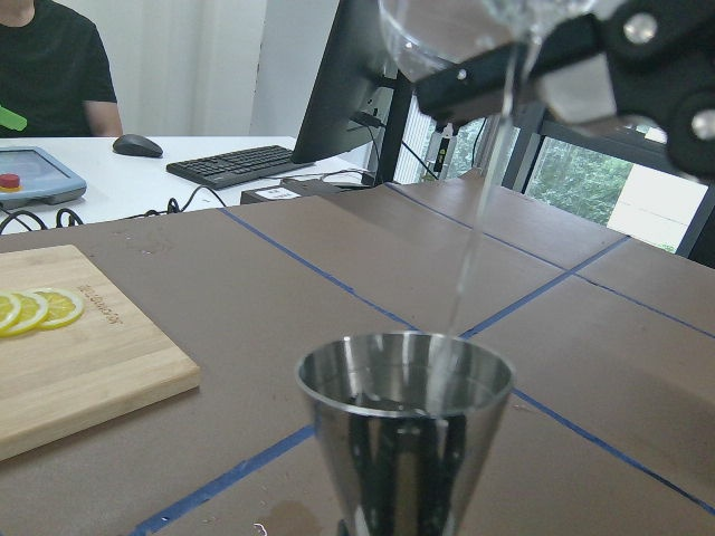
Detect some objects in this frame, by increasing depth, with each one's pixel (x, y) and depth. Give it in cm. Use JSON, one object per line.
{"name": "metal cup", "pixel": [407, 423], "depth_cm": 9.4}
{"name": "wooden cutting board", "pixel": [112, 362], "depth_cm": 38.4}
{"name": "lemon slice", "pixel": [10, 305], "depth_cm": 39.7}
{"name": "lemon slice", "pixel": [35, 308], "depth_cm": 40.6}
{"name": "lemon slice", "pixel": [65, 306], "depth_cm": 42.7}
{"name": "black computer monitor", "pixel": [358, 88], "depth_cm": 100.6}
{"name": "black box", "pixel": [292, 189], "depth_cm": 102.2}
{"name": "black keyboard", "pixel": [218, 172], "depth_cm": 116.5}
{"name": "black computer mouse", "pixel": [126, 144], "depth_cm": 118.9}

